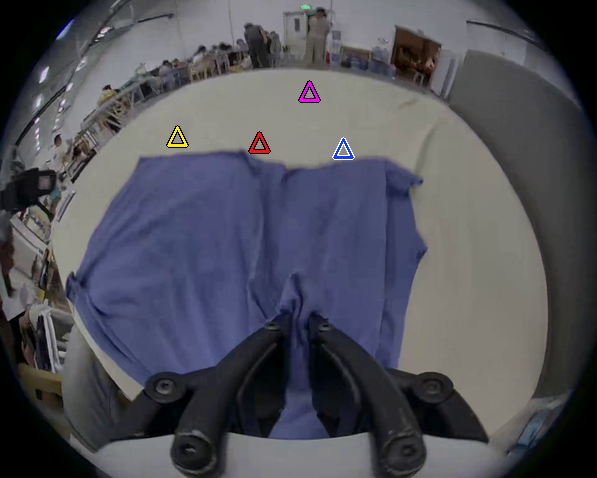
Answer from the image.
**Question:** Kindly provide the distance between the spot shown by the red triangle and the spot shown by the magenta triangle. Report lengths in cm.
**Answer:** I get 36.0 centimeters.

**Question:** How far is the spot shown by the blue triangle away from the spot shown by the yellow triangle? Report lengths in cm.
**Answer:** Somewhere around 40.8 centimeters.

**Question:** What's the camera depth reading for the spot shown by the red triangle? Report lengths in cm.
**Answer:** Looks like 28.4 centimeters.

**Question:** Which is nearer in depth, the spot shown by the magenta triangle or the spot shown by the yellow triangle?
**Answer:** Closer: the spot shown by the yellow triangle

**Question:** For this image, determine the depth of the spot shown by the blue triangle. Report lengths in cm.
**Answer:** I'd estimate 27.0 centimeters.

